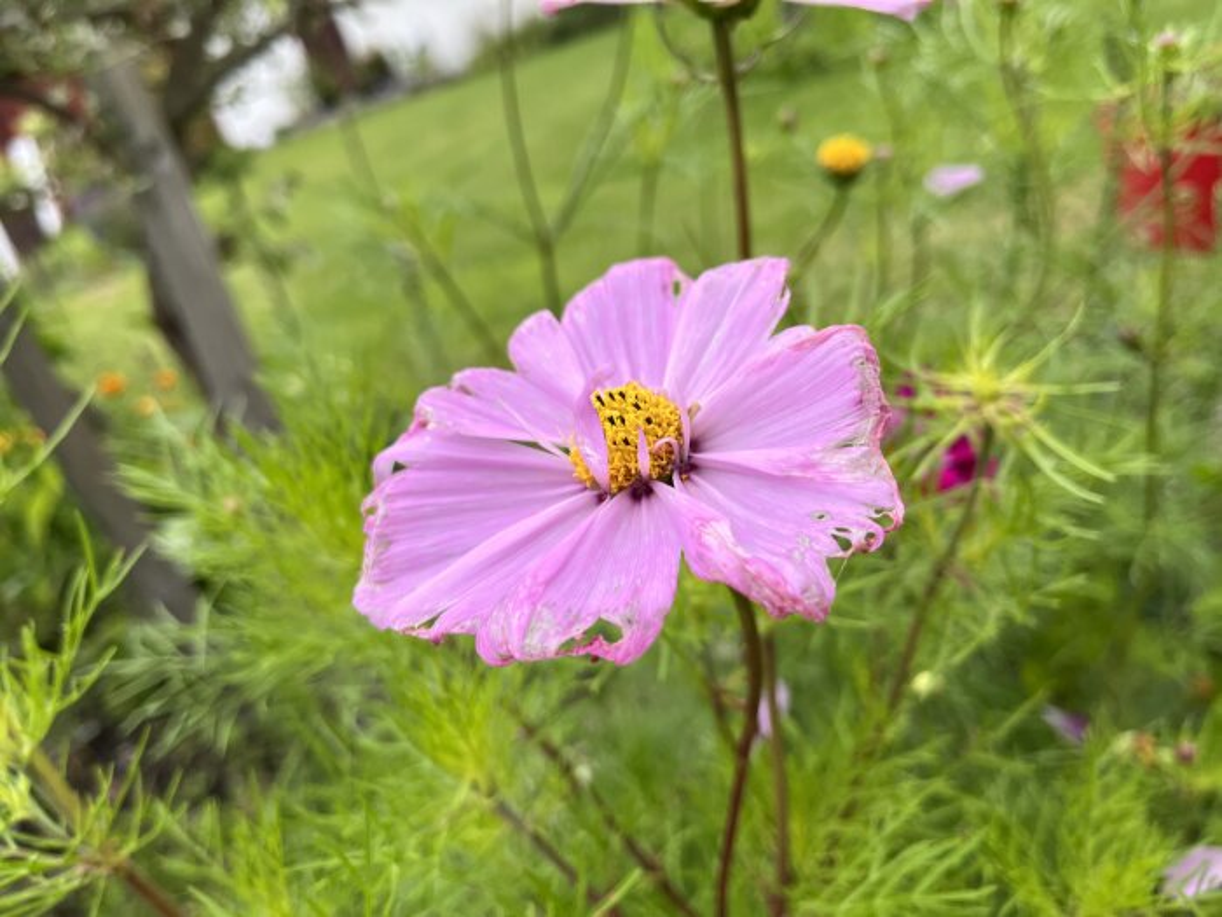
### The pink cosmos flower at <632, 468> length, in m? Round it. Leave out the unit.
0.07

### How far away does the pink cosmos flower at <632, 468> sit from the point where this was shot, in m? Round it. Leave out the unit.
0.21

